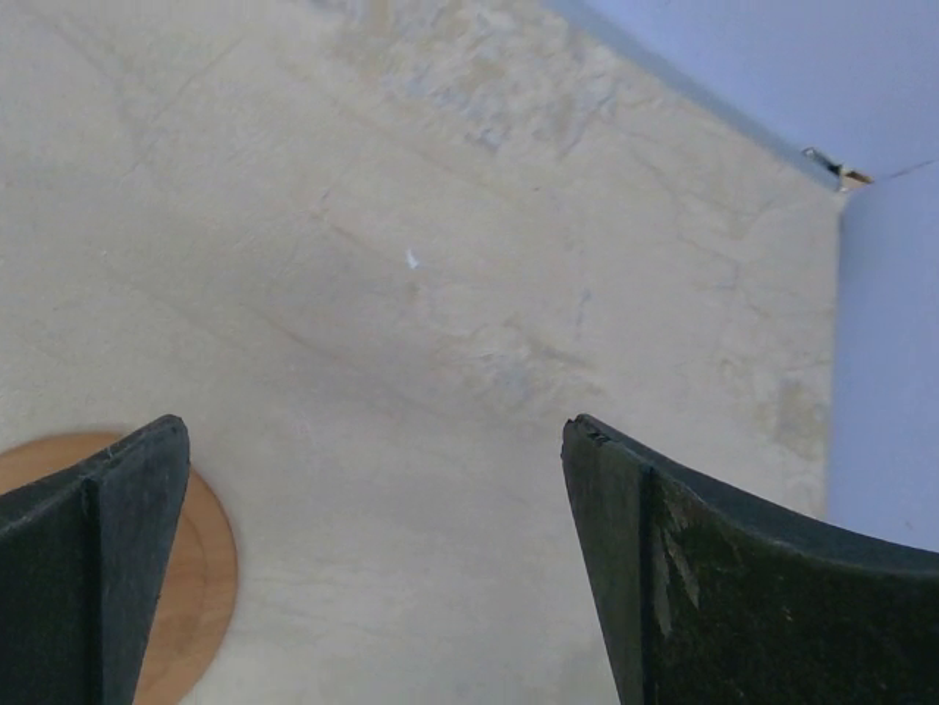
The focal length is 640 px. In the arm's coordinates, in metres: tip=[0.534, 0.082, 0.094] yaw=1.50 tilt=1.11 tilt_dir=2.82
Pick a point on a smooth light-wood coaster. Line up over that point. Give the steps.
Smooth light-wood coaster: at (198, 586)
Where the gripper would land: (279, 439)
Error right in the picture: about -0.026 m
Error up in the picture: about -0.046 m
Picture right, in the arm's axes = (cos(yaw), sin(yaw)) = (cos(1.50), sin(1.50)) = (0.071, 0.997)
Picture up, in the arm's axes = (-sin(yaw), cos(yaw)) = (-0.997, 0.071)
Move = error right * picture right + error up * picture up = -0.026 * (0.071, 0.997) + (-0.046) * (-0.997, 0.071) = (0.044, -0.029) m
New position = tip + move = (0.534, 0.082) + (0.044, -0.029) = (0.578, 0.053) m
Length of the move = sqrt(0.044^2 + (-0.029)^2) = 0.053 m
Lined up already (within 0.02 m)? 0.053 >= 0.02, so no
